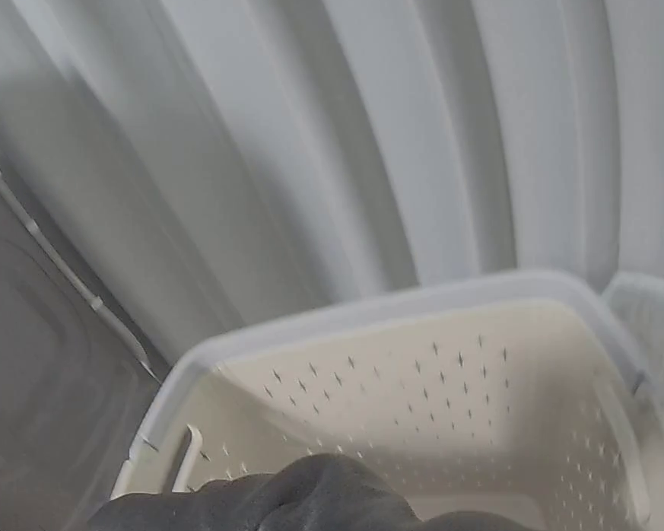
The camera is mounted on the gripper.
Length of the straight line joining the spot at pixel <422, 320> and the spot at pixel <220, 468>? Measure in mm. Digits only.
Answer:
254
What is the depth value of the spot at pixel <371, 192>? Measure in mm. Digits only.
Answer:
629
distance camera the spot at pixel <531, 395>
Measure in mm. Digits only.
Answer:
333
